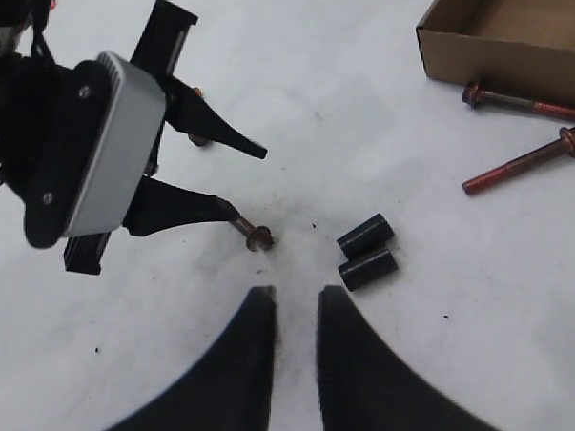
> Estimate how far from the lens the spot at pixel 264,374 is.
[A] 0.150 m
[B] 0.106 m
B
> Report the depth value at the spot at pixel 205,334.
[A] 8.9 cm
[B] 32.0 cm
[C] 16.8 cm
B
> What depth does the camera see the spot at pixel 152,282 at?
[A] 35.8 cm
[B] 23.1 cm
A
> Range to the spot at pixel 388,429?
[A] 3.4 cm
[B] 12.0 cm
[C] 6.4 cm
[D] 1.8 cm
C
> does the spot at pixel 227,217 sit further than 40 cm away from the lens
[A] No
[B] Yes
A
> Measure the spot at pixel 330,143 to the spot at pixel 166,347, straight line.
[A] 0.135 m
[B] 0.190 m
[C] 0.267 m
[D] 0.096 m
B
